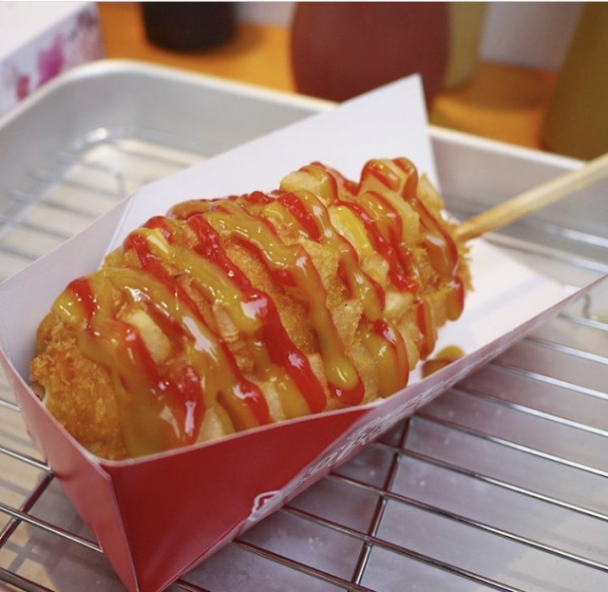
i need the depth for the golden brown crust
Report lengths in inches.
roughly 11.8 inches

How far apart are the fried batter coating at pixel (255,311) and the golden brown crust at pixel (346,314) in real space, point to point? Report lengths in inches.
roughly 1.2 inches

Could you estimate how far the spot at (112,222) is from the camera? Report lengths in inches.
roughly 12.9 inches

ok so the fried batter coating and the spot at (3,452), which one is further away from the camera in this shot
the spot at (3,452)

